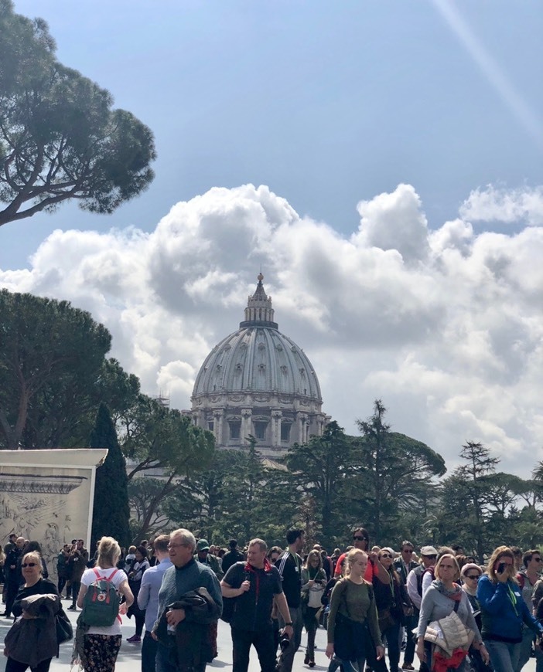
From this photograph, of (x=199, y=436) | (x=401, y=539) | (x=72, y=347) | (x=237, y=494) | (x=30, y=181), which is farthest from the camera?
(x=237, y=494)

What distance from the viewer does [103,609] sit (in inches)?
245

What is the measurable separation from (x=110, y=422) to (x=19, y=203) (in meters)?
13.5

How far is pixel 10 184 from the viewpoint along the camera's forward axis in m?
17.2

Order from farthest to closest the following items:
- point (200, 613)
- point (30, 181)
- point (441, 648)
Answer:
point (30, 181) > point (441, 648) > point (200, 613)

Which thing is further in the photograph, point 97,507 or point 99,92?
point 97,507

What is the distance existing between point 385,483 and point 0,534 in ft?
148

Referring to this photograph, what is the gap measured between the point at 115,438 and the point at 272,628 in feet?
76.6

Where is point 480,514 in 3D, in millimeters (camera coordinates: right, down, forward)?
(9227, 7897, 43188)

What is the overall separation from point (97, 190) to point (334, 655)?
1265 cm

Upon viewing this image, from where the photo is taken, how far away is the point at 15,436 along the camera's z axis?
26797mm

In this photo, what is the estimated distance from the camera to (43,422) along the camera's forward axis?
30703 millimetres

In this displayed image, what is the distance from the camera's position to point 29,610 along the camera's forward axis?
6.12 meters

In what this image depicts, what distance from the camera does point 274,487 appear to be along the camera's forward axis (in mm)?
56594

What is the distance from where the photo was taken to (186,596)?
5.38 metres

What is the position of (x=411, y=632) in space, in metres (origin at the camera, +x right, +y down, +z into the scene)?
(1.49, 3.17, 10.42)

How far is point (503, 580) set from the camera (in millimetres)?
7004

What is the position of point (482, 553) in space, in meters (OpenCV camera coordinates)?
(9.19, 9.50, 42.72)

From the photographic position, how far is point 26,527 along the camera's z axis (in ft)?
64.1

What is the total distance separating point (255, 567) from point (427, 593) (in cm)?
119

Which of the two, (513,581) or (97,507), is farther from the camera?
(97,507)

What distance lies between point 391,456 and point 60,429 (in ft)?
79.8

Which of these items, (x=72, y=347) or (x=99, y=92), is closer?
(x=99, y=92)
